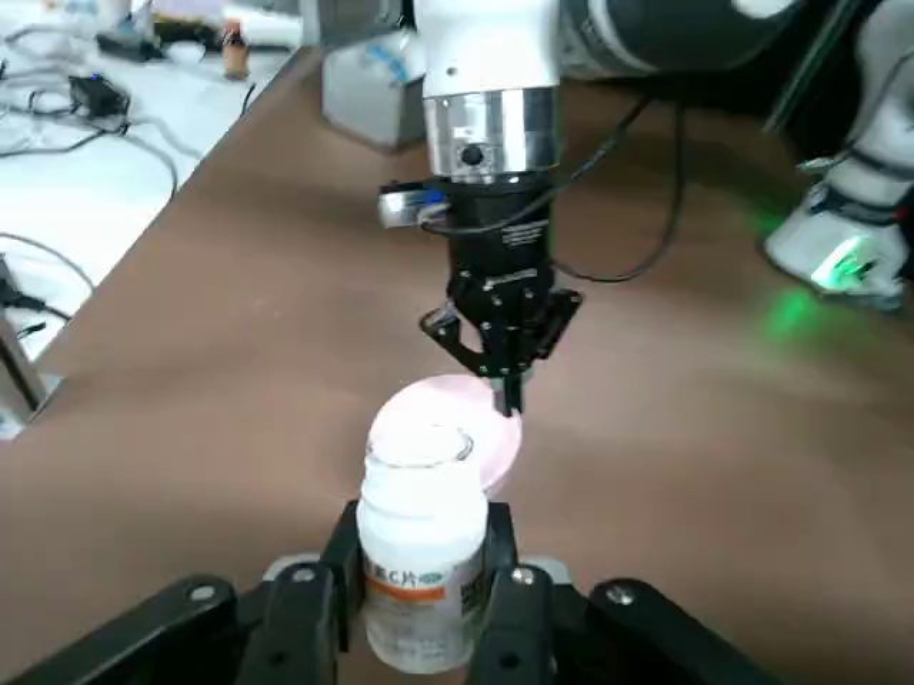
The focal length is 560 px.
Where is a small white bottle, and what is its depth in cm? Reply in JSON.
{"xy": [423, 505], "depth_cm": 12.1}
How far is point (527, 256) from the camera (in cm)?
38.2
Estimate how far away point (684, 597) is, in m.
0.491
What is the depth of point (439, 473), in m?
0.123
